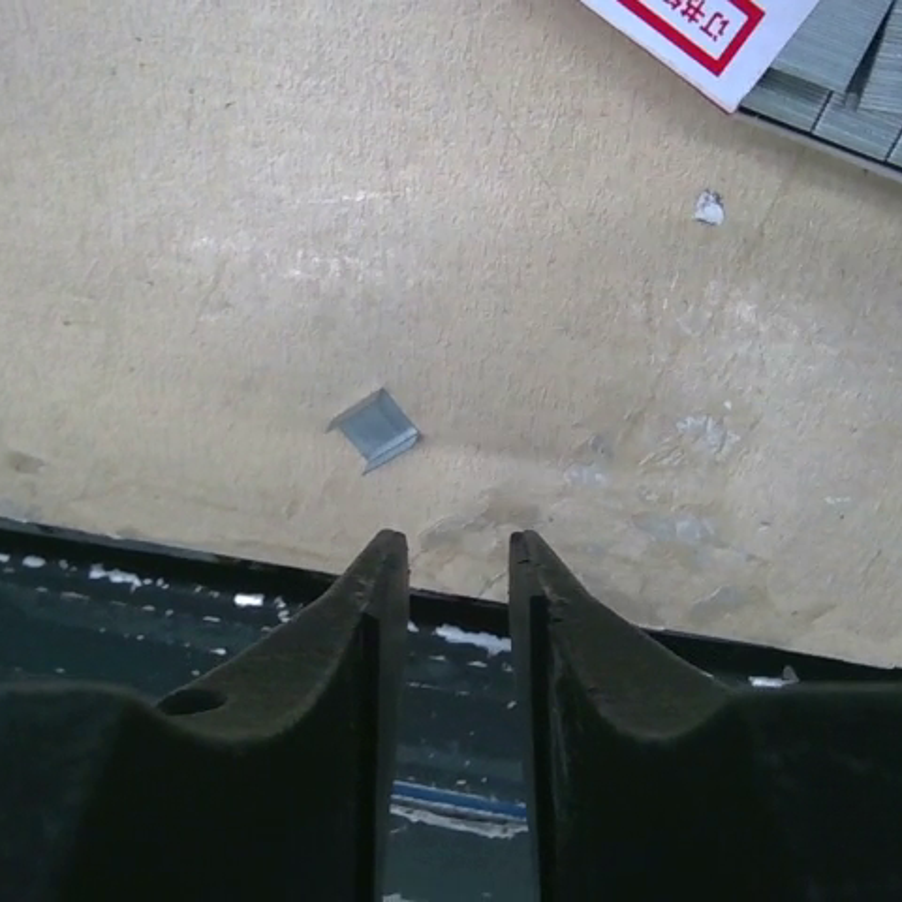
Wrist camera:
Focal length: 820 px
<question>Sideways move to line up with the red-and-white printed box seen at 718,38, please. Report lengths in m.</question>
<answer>Right 0.038 m</answer>
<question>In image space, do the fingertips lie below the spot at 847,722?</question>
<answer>No</answer>
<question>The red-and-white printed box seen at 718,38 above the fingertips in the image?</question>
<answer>Yes</answer>
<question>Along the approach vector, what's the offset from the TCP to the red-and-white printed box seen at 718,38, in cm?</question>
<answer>3.8 cm</answer>
